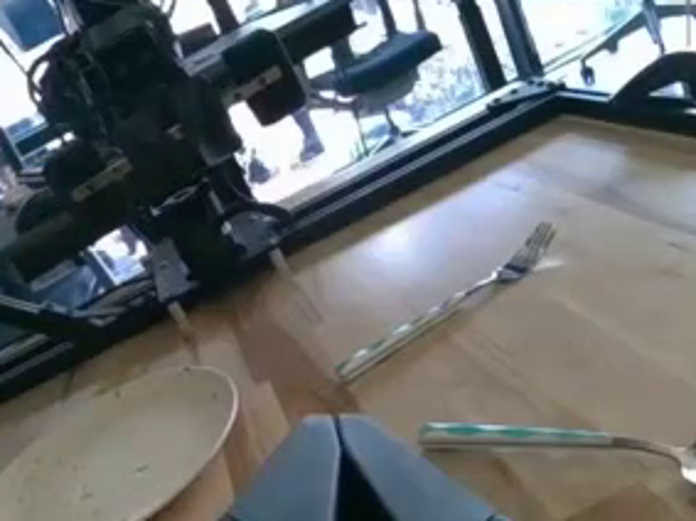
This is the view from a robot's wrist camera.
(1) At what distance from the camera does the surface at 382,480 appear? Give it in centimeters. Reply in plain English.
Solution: In camera coordinates, the surface at 382,480 has a depth of 8.3cm.
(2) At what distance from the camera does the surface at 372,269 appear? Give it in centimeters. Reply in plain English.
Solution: In camera coordinates, the surface at 372,269 has a depth of 66.3cm.
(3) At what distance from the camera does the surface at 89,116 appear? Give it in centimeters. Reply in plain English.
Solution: In camera coordinates, the surface at 89,116 has a depth of 57.1cm.
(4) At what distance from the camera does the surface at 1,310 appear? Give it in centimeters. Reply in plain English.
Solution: In camera coordinates, the surface at 1,310 has a depth of 71.0cm.
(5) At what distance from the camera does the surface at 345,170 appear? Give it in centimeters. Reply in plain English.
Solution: In camera coordinates, the surface at 345,170 has a depth of 88.6cm.
